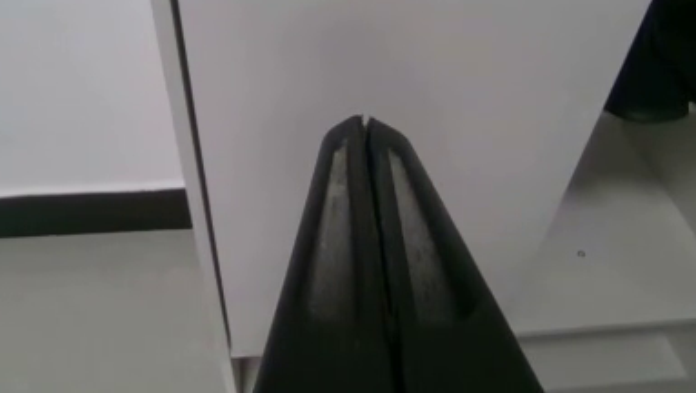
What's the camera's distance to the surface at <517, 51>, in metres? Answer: 0.289 m
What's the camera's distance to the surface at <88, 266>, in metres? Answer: 0.673 m
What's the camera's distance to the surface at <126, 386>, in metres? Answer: 0.593 m
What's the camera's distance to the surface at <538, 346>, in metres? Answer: 0.617 m
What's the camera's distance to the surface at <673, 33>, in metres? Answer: 0.460 m
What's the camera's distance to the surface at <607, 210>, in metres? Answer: 0.610 m
